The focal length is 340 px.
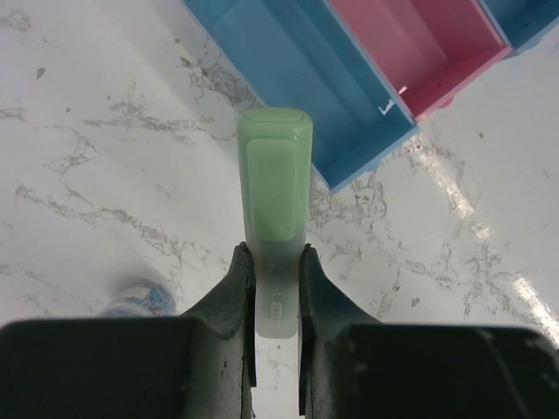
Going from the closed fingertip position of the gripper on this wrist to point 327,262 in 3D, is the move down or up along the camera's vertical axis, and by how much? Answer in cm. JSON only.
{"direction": "down", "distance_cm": 3.2}

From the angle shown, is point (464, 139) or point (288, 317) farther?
point (464, 139)

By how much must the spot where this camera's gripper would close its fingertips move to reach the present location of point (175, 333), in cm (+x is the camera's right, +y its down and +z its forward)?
(-1.2, -0.3, -10.8)

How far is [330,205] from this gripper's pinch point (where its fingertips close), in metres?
0.180

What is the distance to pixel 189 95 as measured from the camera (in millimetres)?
302

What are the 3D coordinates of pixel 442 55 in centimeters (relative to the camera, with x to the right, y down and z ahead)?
(13.4, -13.2, 28.8)

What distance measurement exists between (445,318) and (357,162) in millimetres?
204

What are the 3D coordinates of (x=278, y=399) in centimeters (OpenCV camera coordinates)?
(-0.7, 20.7, 37.2)

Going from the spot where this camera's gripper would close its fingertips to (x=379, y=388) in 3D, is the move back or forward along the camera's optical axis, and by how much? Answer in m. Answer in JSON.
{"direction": "back", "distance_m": 0.110}

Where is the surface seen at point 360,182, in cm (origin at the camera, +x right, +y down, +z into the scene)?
(7.0, -2.7, 31.7)

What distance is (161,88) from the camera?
0.301 m

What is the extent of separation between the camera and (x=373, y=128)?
0.990ft

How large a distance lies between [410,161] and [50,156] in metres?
0.334

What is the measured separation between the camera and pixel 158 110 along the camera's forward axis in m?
0.306

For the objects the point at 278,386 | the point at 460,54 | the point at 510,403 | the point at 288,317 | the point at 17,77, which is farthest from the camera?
the point at 278,386

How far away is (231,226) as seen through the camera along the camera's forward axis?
32.9 centimetres

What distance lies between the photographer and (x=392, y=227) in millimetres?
326

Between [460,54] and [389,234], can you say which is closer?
[460,54]

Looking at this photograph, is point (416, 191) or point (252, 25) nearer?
point (252, 25)

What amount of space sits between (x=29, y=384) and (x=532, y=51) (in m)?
0.381

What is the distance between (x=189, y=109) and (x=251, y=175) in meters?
0.221

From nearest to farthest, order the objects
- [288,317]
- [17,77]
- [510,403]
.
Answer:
1. [510,403]
2. [288,317]
3. [17,77]

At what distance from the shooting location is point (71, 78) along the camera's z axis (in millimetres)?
300

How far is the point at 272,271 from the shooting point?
134mm

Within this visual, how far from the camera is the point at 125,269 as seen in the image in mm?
340

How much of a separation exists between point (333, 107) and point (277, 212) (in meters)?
0.205

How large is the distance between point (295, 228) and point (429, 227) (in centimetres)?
24.2
